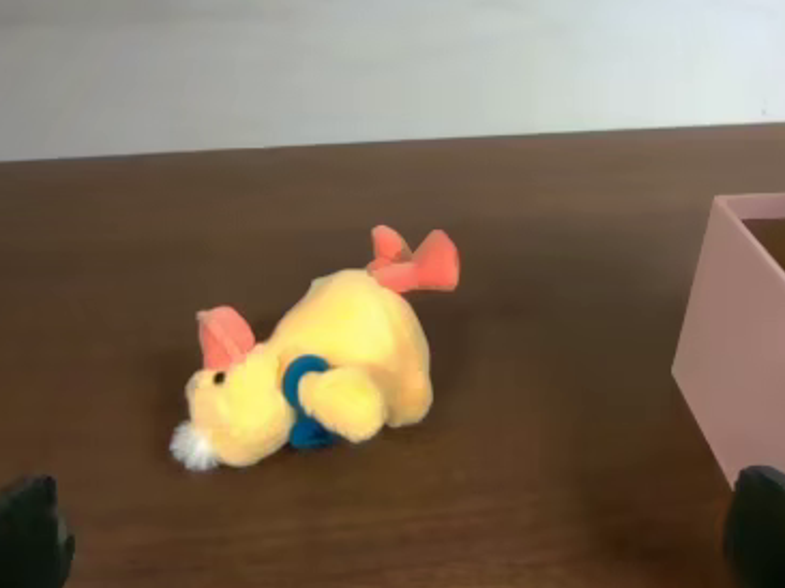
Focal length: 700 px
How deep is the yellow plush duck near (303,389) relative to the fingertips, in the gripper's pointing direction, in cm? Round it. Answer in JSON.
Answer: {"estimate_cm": 17}
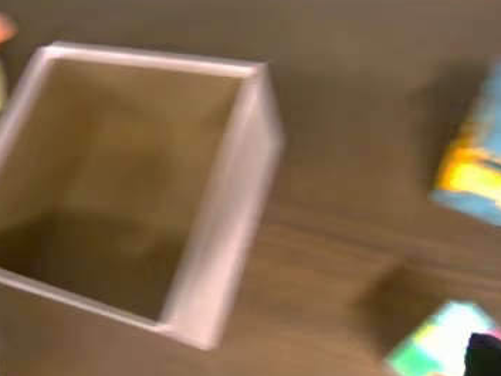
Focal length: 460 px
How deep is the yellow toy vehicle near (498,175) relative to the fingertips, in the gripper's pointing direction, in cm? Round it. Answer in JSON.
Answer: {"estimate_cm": 21}
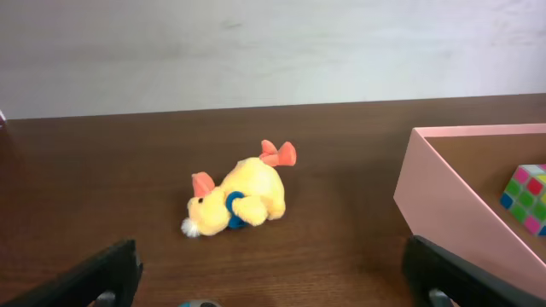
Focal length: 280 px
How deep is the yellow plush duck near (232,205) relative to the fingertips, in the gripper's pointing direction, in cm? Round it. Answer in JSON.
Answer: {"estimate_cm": 17}
